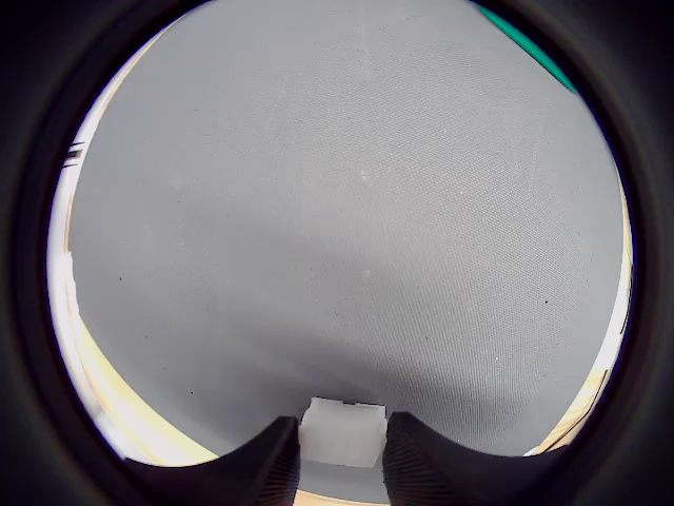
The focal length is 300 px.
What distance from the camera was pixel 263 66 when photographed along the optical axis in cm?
7.5

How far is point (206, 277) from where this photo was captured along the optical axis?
8.7cm

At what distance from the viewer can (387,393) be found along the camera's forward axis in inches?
3.35

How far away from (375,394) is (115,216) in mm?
133

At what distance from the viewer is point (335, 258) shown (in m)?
0.081

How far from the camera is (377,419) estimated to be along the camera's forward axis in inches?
2.79

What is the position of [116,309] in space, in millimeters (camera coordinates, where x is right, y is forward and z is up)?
(-113, 98, -24)

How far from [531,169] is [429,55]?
52mm

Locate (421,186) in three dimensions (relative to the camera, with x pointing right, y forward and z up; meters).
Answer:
(0.022, 0.076, 0.020)

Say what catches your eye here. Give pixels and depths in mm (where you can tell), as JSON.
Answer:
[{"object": "white terminal", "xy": [343, 440], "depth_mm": 67}, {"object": "lid", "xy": [524, 45]}]

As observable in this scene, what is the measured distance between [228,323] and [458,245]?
7.4 cm

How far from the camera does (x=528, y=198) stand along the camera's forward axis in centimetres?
7.2

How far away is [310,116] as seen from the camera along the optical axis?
77 mm

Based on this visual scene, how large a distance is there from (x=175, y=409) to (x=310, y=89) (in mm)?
148

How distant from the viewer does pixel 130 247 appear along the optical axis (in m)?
0.091
